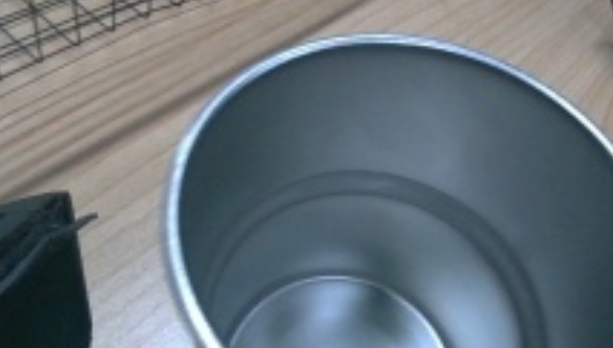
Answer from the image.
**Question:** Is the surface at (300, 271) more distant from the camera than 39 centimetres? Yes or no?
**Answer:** no

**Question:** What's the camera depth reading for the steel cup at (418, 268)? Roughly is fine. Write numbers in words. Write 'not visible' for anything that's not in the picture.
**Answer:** sixteen centimetres

